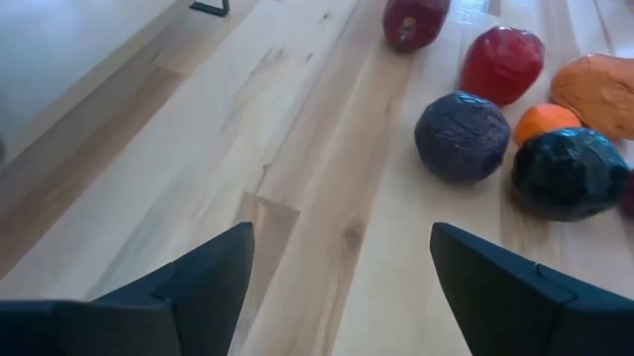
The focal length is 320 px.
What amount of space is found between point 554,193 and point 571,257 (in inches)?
2.11

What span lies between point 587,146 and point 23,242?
1.126 feet

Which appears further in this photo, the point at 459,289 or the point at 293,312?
the point at 293,312

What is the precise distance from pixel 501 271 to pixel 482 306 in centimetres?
1.3

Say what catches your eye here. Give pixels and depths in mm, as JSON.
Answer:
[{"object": "wooden counter", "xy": [248, 148], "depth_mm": 238}]

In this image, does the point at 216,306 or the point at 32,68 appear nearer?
the point at 216,306

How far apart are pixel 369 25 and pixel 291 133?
185 millimetres

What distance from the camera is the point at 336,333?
176 millimetres

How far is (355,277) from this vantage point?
0.638 feet

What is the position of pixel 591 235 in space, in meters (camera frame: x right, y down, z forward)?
(0.199, 0.040, 0.231)

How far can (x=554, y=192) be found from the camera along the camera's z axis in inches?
7.98

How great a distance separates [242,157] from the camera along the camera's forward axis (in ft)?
0.765

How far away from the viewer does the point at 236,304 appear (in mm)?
88

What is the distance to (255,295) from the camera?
182 millimetres

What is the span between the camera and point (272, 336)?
0.562ft

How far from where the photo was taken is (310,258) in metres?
0.198

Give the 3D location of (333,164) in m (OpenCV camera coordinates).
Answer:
(0.011, -0.013, 0.239)

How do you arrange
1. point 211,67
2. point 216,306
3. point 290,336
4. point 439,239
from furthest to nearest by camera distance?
point 211,67, point 290,336, point 439,239, point 216,306
